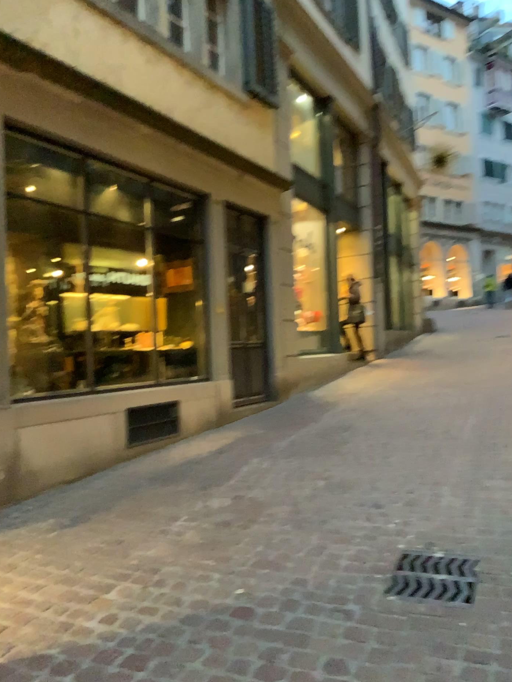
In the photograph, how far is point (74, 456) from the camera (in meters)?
4.44

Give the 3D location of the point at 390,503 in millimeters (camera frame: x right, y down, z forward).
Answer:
(811, 979, 3532)

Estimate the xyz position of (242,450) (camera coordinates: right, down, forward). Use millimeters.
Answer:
(-114, 921, 4895)

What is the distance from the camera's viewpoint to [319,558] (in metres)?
2.86

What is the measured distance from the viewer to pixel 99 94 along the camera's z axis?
4614 millimetres

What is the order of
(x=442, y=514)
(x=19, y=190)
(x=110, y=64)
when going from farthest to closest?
(x=110, y=64) > (x=19, y=190) > (x=442, y=514)

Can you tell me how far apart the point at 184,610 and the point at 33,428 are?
2231mm

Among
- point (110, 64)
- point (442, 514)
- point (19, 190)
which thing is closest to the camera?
point (442, 514)

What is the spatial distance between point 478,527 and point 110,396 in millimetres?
2986

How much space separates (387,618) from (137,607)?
103 centimetres

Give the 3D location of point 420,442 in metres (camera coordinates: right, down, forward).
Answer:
(1.34, 0.83, 4.75)

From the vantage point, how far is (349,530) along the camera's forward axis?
3.17m

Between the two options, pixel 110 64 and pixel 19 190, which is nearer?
pixel 19 190

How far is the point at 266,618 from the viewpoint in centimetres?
233

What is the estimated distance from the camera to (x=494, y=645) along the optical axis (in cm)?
207

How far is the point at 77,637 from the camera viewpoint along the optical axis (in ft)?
7.48

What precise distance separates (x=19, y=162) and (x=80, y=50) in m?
1.07

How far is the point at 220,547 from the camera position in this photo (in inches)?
120

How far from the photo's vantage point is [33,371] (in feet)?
14.6

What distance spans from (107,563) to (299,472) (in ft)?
5.59

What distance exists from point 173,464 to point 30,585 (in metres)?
1.92

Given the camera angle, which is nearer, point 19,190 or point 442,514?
point 442,514
